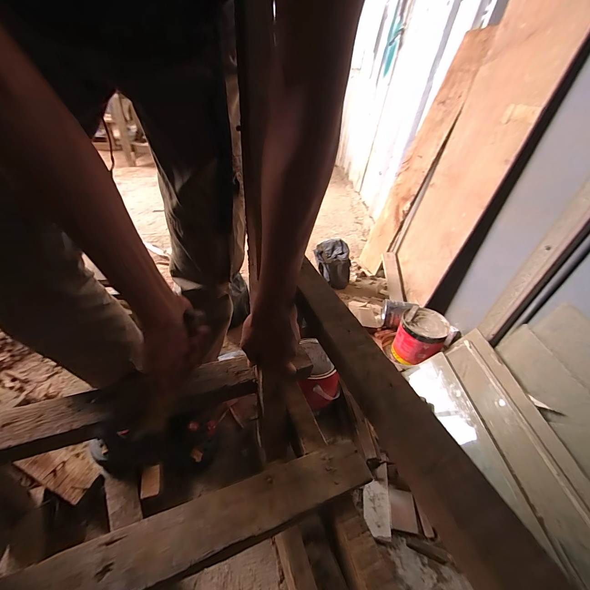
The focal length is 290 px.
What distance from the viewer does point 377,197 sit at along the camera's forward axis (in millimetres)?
2000

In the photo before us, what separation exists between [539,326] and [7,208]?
106.3 centimetres

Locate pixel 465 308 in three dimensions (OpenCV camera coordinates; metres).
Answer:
(0.599, 0.049, 1.006)

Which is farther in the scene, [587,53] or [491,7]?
[491,7]

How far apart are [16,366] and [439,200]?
4.958 ft

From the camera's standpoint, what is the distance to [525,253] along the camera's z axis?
2.548 ft

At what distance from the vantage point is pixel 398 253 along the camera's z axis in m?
1.359

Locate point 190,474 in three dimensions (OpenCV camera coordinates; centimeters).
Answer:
(-23.3, 40.3, 64.5)

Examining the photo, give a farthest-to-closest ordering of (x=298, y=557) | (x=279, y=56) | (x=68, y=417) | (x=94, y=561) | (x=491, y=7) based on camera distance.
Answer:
(x=491, y=7) > (x=298, y=557) > (x=68, y=417) > (x=94, y=561) > (x=279, y=56)

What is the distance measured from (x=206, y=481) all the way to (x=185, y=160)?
663 mm

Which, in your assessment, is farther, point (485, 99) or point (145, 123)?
point (485, 99)

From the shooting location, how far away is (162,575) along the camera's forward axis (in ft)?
0.928

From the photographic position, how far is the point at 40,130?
0.888ft

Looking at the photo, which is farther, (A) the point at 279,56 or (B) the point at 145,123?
(B) the point at 145,123

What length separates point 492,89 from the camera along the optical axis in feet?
2.999

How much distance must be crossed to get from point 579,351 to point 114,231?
0.921 metres

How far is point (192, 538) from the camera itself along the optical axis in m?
0.310

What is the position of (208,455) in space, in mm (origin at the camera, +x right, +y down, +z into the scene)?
(-206, 381, 685)

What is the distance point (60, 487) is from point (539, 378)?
108.5 centimetres

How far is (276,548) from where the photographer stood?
0.588m

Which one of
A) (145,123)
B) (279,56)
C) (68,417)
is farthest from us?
(145,123)

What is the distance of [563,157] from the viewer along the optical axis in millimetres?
703

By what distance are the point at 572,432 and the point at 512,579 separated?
2.121ft
